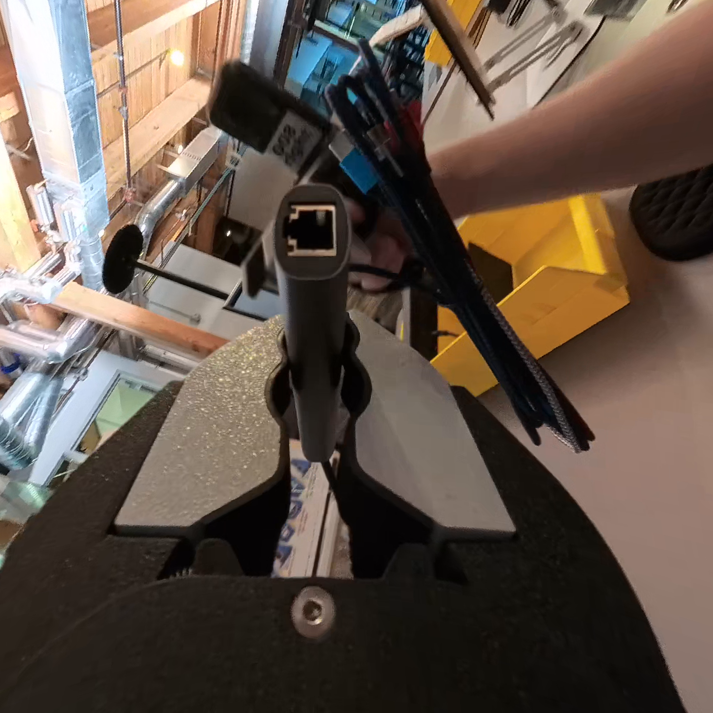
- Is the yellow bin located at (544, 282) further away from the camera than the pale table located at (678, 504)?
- yep
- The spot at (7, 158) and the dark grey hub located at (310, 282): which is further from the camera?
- the spot at (7, 158)
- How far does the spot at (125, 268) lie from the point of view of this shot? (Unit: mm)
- around 1991 millimetres
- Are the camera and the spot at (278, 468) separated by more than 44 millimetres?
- yep
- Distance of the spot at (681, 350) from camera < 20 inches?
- yep
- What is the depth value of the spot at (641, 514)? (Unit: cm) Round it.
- around 31 centimetres
